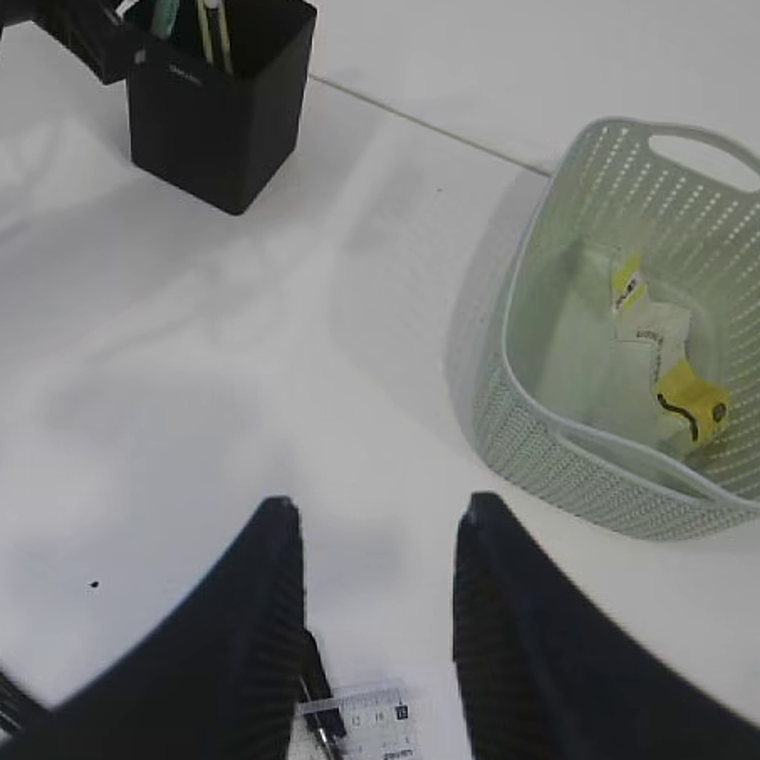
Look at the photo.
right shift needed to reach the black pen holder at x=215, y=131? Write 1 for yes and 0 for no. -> 0
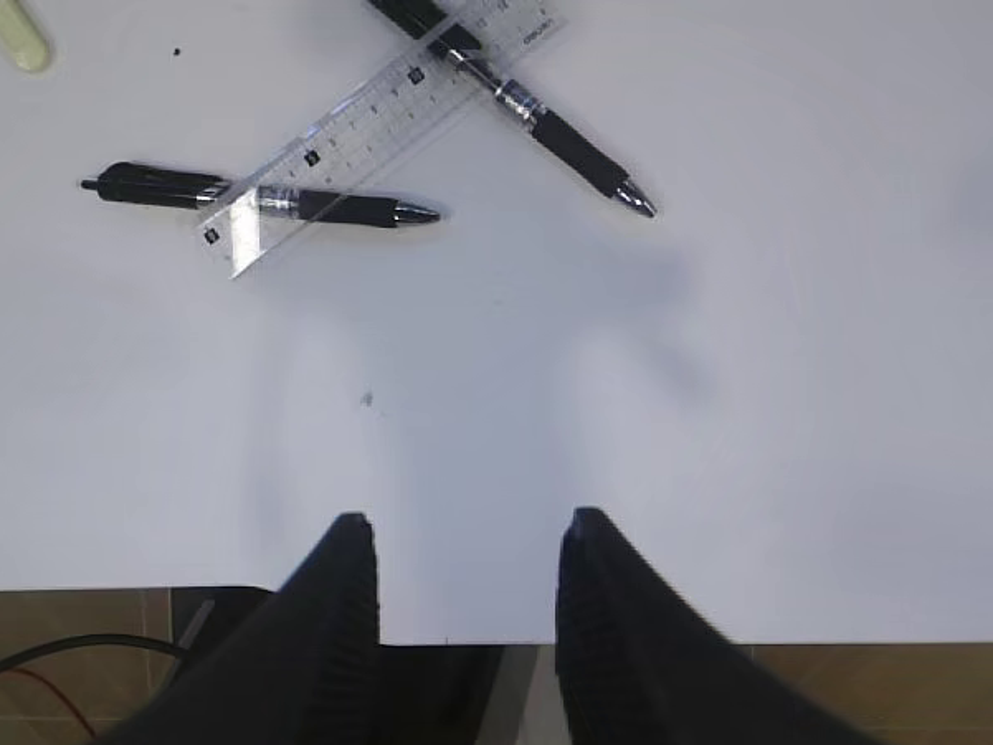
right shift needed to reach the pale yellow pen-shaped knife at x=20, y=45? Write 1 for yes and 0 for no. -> 0
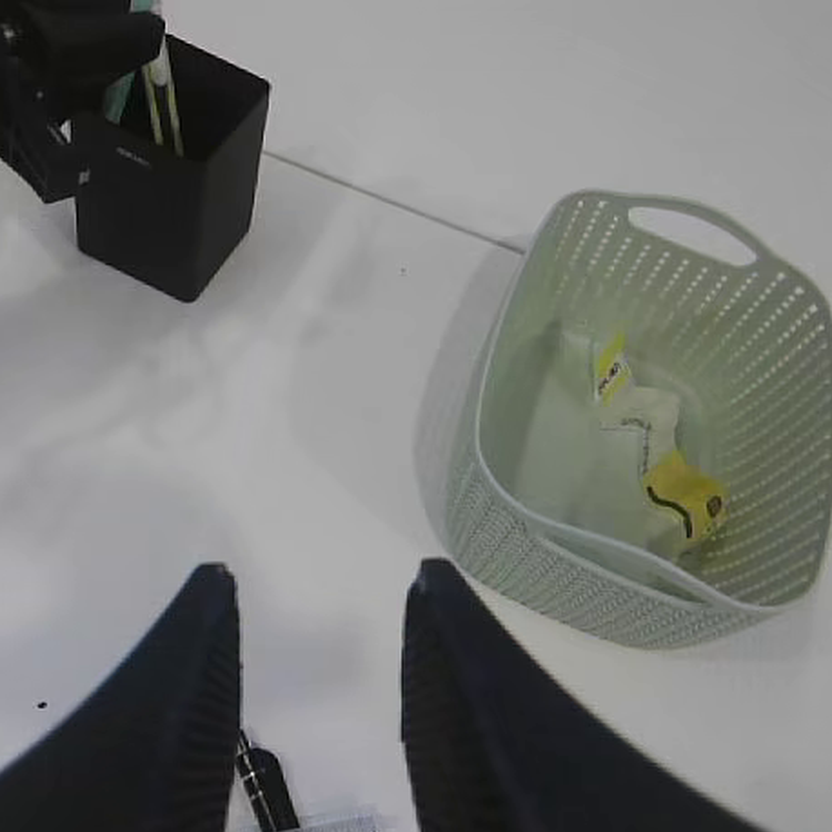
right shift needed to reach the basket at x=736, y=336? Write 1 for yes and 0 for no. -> 1
